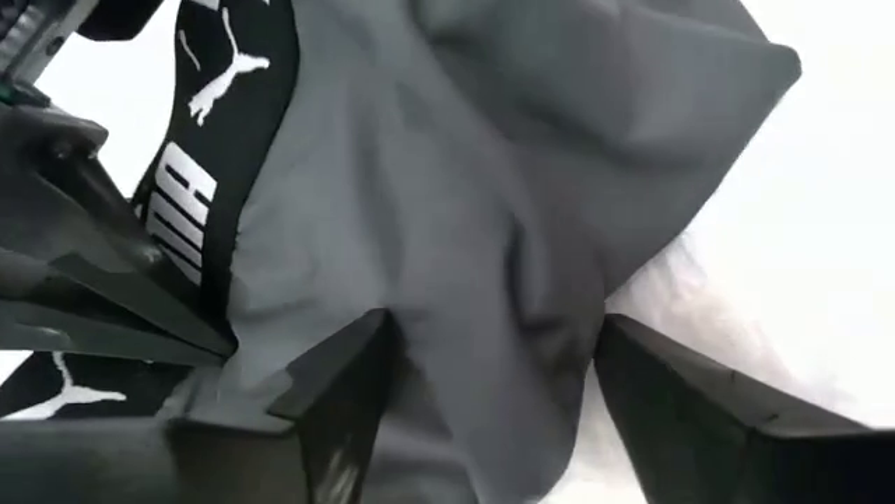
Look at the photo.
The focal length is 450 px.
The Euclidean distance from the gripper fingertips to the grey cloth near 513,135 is 4.6 centimeters.
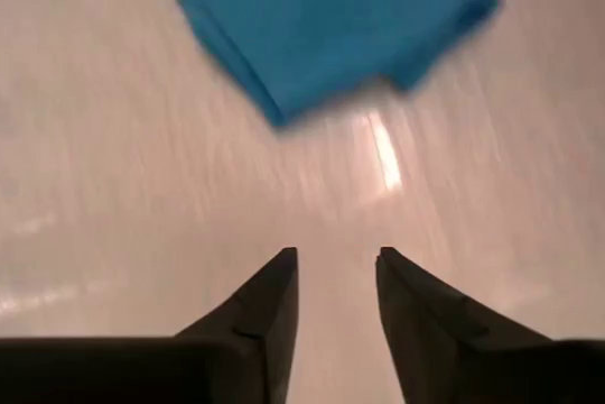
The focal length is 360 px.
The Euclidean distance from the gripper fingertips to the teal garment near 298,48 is 19.8 centimeters.
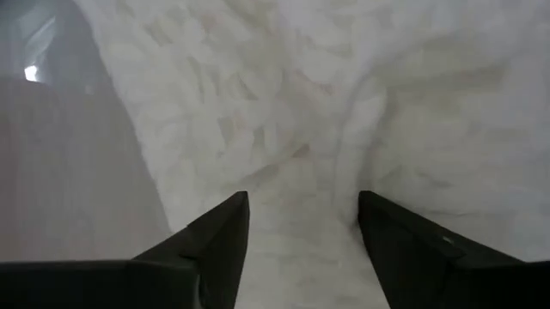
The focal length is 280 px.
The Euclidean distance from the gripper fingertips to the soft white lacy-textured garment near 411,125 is 5.2 centimeters.
